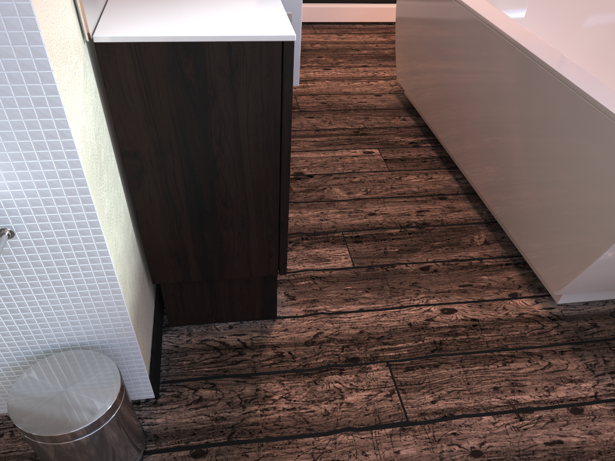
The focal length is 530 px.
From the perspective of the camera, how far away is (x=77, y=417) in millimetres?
1033

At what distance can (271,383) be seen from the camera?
146cm

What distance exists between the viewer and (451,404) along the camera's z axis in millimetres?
1436

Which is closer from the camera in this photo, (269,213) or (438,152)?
(269,213)

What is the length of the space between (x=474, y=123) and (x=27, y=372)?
5.53 feet

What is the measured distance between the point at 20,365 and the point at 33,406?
0.71 ft

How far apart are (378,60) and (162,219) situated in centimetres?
255

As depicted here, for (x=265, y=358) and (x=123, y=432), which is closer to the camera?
(x=123, y=432)

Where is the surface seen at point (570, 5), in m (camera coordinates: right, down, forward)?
(1.22, -1.14, 2.47)

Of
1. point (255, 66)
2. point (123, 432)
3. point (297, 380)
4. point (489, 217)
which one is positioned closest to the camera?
point (255, 66)

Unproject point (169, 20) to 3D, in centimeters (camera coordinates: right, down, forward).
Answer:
(-27, -45, 104)

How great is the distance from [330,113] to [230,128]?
174cm

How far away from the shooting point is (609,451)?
136 centimetres

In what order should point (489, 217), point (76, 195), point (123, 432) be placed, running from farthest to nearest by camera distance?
1. point (489, 217)
2. point (123, 432)
3. point (76, 195)

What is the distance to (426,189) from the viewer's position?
7.33 feet

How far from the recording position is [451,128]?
224 centimetres

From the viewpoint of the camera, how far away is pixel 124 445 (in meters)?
1.17

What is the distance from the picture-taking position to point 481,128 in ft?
6.44

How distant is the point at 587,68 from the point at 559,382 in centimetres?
155

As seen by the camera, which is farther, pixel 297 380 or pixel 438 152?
pixel 438 152

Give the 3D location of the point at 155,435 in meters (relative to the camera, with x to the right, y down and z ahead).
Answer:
(-0.38, 0.46, 1.33)

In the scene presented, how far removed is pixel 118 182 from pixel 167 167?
0.36 ft

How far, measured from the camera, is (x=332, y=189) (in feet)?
7.23
